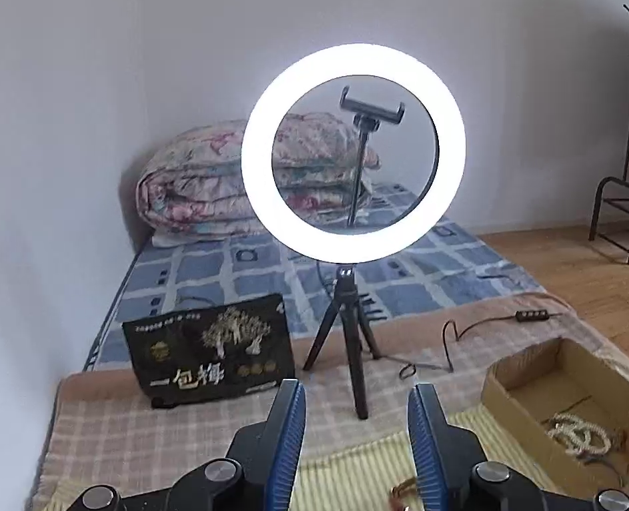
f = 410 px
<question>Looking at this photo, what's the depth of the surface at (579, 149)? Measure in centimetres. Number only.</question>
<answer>185.1</answer>
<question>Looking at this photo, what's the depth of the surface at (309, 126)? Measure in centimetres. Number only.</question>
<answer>117.0</answer>
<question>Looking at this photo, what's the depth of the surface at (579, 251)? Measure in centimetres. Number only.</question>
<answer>170.8</answer>
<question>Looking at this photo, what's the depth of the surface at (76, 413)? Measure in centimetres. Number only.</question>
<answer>52.5</answer>
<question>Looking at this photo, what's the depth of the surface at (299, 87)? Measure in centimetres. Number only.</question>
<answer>38.9</answer>
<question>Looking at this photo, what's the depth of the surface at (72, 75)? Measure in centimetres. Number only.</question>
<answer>72.9</answer>
